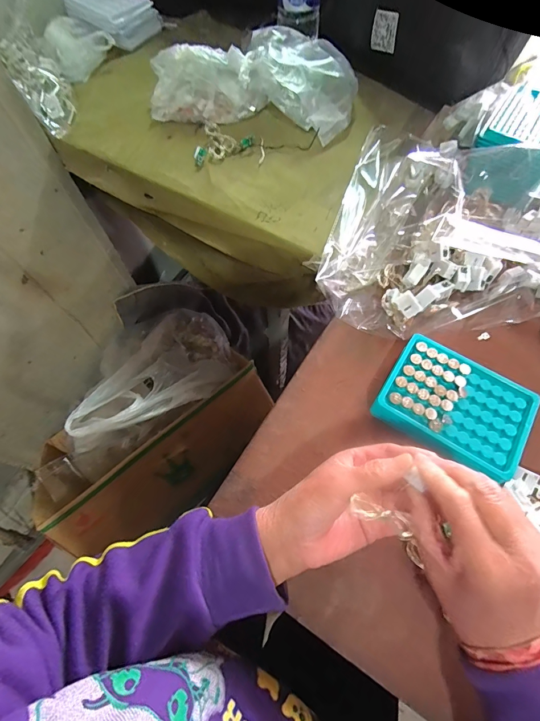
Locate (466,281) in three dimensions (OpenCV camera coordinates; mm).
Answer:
(229, -92, 411)

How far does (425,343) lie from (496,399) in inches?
3.35

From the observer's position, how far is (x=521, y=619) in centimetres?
20.2

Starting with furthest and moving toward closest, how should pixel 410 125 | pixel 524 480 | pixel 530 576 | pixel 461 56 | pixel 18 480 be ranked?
pixel 18 480 → pixel 410 125 → pixel 461 56 → pixel 524 480 → pixel 530 576

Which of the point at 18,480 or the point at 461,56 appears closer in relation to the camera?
the point at 461,56

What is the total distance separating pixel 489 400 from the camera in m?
0.347

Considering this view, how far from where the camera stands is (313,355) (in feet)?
1.313

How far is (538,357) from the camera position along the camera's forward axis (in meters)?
0.398

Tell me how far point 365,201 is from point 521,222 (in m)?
0.216

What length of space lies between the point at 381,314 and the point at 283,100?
0.348 meters

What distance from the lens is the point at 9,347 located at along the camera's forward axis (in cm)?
60.7

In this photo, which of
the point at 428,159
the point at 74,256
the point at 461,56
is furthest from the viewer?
the point at 74,256

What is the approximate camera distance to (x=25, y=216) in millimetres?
556

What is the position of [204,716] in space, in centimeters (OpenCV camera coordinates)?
(-4.3, 23.1, 23.0)

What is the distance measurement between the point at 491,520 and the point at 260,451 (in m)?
0.199

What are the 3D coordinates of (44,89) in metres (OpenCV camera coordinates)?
(-0.356, -0.427, 0.558)

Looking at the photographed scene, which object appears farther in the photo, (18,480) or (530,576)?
(18,480)

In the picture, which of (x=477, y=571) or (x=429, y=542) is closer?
(x=477, y=571)

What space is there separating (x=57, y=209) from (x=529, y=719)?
794 millimetres

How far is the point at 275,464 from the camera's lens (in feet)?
1.129

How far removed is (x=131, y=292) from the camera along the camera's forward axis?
0.801m

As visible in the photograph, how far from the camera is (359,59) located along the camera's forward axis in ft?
1.856

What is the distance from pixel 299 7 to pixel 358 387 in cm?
60.7
